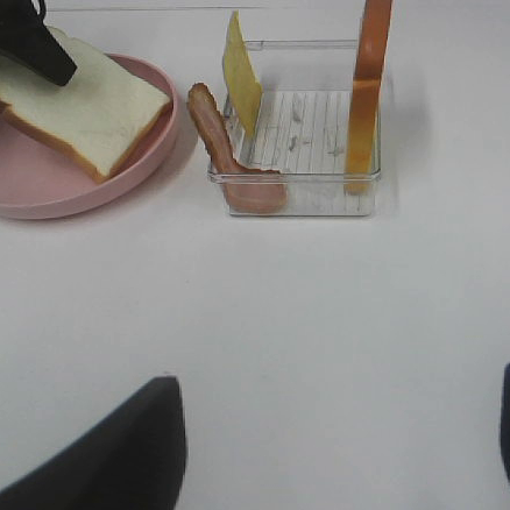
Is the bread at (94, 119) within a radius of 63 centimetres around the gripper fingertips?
Yes.
